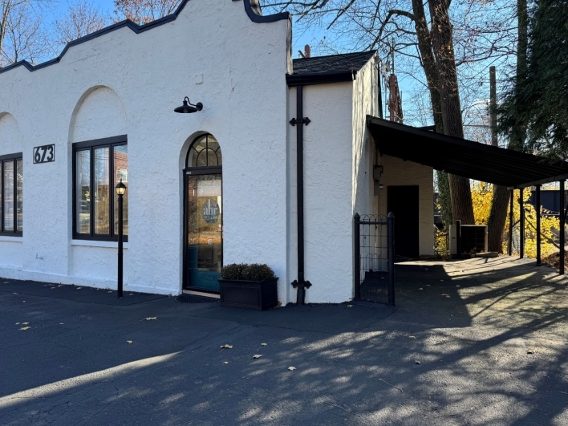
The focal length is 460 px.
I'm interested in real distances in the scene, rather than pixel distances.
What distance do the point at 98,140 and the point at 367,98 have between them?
5813 mm

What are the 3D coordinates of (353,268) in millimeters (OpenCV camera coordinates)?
(1081, 864, 7243)

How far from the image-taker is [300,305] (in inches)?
286

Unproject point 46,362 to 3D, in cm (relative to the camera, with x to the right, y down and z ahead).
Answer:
(-263, 166, 505)

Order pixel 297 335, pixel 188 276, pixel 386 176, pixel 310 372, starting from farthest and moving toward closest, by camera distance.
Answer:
pixel 386 176
pixel 188 276
pixel 297 335
pixel 310 372

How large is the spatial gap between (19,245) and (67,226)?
254 cm

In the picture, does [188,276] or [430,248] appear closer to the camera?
[188,276]

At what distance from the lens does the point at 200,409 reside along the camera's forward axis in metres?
3.78

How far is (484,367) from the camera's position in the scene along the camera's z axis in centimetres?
464

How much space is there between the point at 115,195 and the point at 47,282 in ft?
9.73

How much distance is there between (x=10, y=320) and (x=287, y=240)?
178 inches

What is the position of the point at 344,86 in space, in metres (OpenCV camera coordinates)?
(0.94, -1.98, 7.20)

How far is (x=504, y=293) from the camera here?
8.36 m

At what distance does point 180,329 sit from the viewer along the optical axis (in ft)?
20.5

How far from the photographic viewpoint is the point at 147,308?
7.57 m

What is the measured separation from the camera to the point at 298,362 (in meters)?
4.85

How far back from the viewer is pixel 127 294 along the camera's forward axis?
885 centimetres

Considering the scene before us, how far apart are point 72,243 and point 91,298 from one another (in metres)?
2.16

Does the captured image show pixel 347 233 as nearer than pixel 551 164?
Yes

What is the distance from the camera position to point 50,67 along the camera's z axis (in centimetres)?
1057

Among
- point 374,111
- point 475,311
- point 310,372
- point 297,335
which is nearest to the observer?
point 310,372

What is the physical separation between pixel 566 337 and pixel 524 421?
267cm
